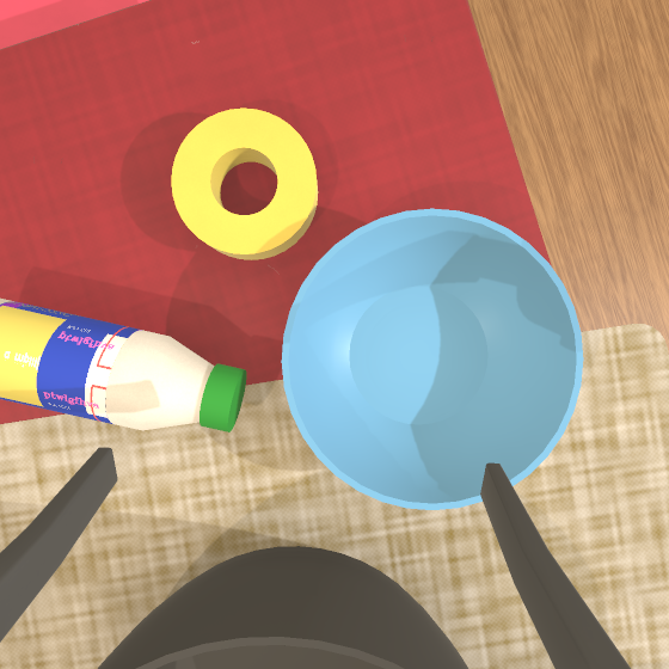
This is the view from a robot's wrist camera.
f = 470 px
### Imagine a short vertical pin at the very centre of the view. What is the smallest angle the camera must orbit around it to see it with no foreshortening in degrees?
89

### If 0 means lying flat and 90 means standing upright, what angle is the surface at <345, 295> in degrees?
44

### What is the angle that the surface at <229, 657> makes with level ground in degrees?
0

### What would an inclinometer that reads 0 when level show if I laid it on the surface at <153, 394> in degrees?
21

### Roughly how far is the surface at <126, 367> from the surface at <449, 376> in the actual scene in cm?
15.3

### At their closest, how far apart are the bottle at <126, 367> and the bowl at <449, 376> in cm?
2.1

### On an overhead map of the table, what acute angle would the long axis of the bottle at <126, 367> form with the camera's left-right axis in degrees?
13

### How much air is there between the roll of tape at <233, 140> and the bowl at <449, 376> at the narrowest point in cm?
2.5

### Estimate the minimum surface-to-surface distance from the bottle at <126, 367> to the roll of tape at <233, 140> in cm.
4.7

